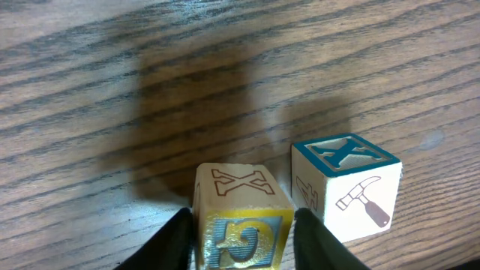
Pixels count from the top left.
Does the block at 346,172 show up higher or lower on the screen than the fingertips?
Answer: higher
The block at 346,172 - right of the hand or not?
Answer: yes
